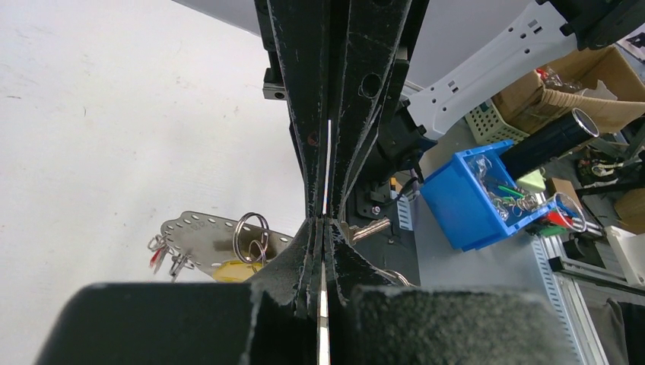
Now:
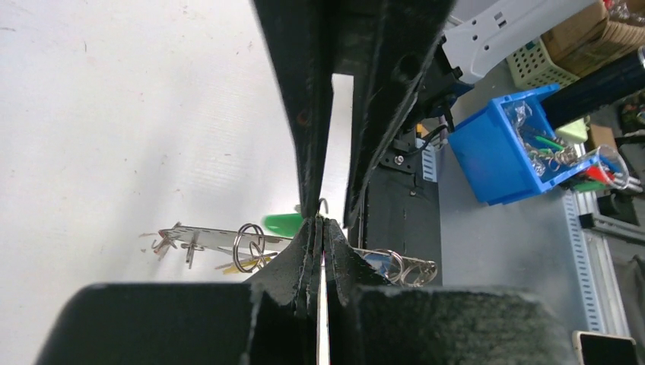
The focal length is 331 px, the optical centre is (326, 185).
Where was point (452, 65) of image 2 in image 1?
[417, 124]
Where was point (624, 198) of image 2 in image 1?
[587, 242]
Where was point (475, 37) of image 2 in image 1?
[434, 100]
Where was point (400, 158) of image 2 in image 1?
[377, 208]
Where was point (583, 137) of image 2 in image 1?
[542, 186]
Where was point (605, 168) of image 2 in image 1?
[564, 213]
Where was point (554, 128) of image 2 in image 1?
[514, 178]
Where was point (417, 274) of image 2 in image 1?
hidden
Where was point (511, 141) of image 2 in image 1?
[476, 189]
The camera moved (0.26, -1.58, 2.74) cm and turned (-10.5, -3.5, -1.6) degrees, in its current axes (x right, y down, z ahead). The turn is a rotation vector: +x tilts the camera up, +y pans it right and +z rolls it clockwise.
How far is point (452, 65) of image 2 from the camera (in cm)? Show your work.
Match in image 1: (417, 124)
Lens distortion: small
Corrected for the turn = (417, 124) rotated by (10.5, 3.5, 1.6) degrees = (447, 60)
Parallax in x = 447 - 452 = -5 px, too small to triangulate
Estimated depth ≈ 41.8 cm
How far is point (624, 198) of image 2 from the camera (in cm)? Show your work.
Match in image 1: (587, 242)
Lens distortion: small
Corrected for the turn = (587, 242) rotated by (10.5, 3.5, 1.6) degrees = (616, 190)
Parallax in x = 616 - 624 = -8 px, too small to triangulate
Estimated depth ≈ 76.2 cm
